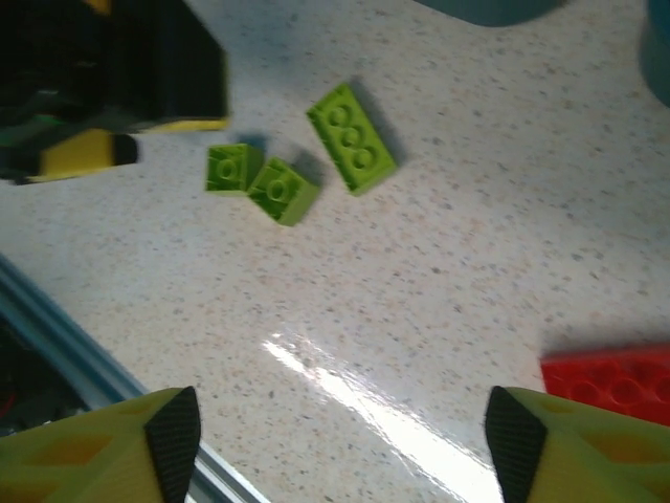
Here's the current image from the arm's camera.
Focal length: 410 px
Looking from the camera, where would a wedge on the green lego brick at column 352, row 141 stop it from drifting sideways into the red lego at column 624, row 381, right or left?
right

If the column index for the green lego brick at column 352, row 141 were accidentally copied from the red lego at column 624, row 381, would it be too large or too small, with columns numbered left to right?
too large

